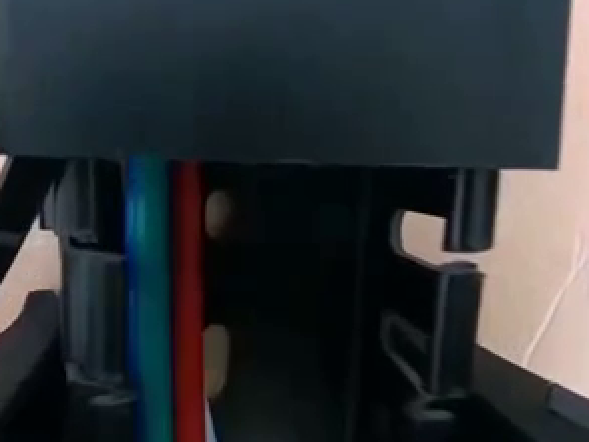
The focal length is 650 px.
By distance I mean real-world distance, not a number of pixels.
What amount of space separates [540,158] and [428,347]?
0.95 inches

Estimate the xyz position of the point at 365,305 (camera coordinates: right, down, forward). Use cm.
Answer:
(0.9, 1.1, 8.8)

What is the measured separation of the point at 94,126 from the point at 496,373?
0.06 meters

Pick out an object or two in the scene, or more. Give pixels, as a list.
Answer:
- cables (166, 357)

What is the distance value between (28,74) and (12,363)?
37 mm

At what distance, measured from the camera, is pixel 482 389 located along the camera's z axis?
7.9 cm

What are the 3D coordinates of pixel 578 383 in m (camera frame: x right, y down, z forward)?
(0.045, 0.027, 0.116)

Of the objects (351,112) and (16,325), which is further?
(16,325)

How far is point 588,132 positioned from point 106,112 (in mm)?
83

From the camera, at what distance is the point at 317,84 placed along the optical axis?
6.1 cm

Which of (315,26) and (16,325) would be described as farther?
(16,325)

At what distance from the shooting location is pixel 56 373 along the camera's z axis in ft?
0.26

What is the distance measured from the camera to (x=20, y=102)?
5.7 cm

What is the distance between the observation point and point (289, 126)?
0.06 m

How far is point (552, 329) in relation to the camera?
114 millimetres

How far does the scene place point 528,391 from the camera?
80 mm

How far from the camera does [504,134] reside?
0.213 feet

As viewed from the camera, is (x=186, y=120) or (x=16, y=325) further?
(x=16, y=325)
